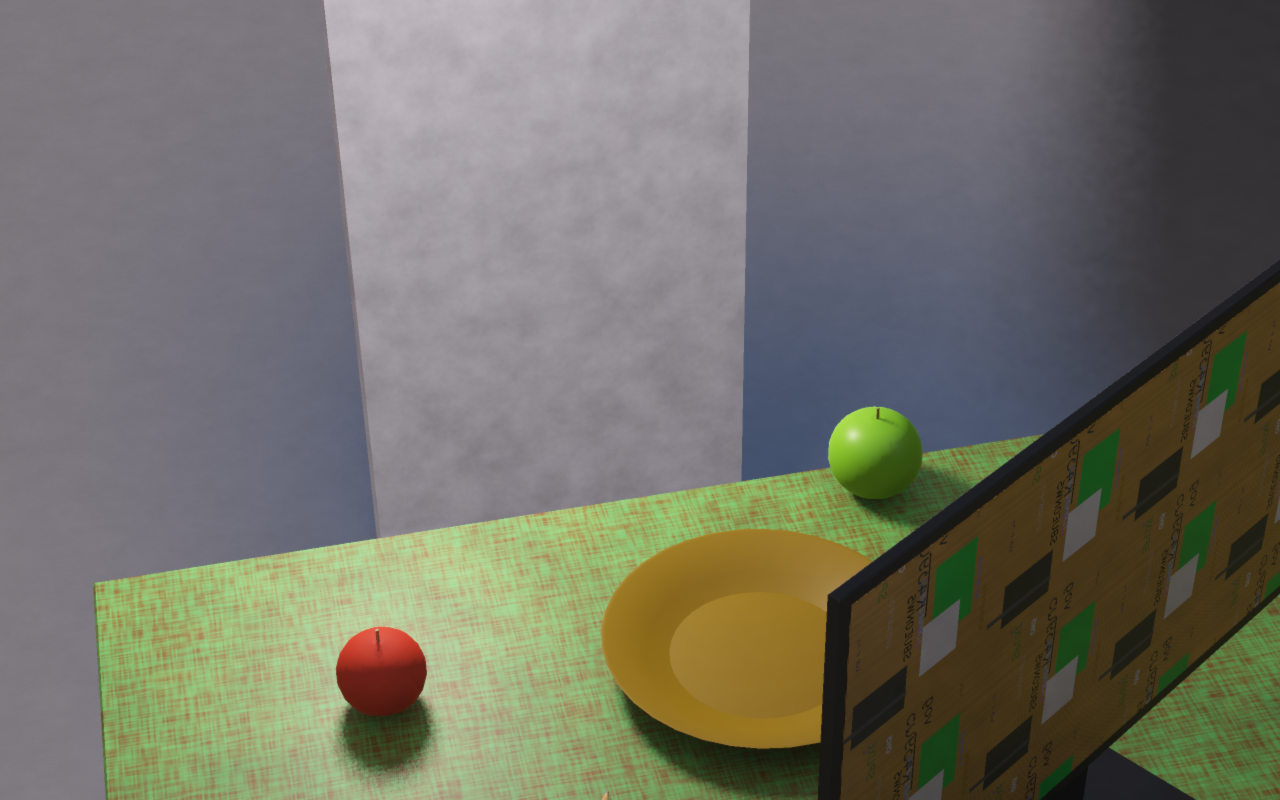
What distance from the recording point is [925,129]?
4156mm

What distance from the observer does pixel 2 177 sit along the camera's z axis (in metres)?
4.06

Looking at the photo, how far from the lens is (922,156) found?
13.387 ft

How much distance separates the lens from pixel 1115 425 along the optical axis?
128.4 cm

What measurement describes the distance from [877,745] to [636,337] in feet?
5.53

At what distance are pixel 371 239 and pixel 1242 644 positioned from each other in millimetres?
1330

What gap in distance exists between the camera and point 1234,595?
153.8 centimetres

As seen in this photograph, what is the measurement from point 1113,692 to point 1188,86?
3011 millimetres

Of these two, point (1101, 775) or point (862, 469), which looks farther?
point (862, 469)

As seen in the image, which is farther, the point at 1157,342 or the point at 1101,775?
the point at 1157,342

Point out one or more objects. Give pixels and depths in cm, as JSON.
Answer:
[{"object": "plate", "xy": [729, 635], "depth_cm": 171.0}]

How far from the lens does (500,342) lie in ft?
9.35

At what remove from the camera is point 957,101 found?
4.24 m

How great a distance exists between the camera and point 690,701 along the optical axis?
1.65 meters

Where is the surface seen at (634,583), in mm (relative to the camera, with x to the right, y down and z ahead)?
(-4, 139, 1730)

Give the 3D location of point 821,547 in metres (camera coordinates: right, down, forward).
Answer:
(0.140, 0.114, 1.761)

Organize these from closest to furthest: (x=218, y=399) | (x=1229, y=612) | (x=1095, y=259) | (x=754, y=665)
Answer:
(x=1229, y=612)
(x=754, y=665)
(x=218, y=399)
(x=1095, y=259)

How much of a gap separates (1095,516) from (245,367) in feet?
8.02
